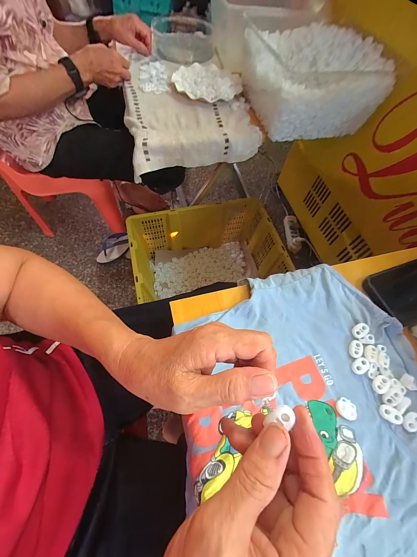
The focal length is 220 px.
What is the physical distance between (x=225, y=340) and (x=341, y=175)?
0.854 metres

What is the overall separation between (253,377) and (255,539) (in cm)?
8.1

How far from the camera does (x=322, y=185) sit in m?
0.867

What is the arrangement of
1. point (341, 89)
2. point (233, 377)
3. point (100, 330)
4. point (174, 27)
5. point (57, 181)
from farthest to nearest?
point (174, 27) > point (57, 181) > point (341, 89) > point (100, 330) > point (233, 377)

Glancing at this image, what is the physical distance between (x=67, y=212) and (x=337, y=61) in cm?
110.5

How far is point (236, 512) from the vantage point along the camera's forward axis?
0.118 metres

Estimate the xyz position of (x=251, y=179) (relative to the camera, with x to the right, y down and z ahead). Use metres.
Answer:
(0.228, -0.533, 1.184)

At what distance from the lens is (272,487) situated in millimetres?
127

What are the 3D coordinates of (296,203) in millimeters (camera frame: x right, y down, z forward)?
(422, -357, 1053)

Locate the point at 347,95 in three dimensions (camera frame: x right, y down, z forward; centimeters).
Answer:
(30.0, -39.3, 47.5)

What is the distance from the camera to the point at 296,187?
1.027 m

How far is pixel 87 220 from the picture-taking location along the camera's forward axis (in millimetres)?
1005

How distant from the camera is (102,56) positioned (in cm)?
53.4

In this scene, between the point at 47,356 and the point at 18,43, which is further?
the point at 18,43

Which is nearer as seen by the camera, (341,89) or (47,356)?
(47,356)

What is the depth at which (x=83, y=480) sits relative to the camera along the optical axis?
25.9 centimetres

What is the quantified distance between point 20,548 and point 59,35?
3.903ft

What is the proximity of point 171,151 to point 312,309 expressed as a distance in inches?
18.44

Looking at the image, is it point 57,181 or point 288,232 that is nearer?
point 57,181

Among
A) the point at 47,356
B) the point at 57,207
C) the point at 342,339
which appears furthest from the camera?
the point at 57,207

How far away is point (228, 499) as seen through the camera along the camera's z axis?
0.406ft

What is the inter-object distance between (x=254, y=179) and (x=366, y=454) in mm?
1175

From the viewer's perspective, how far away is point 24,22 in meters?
0.489
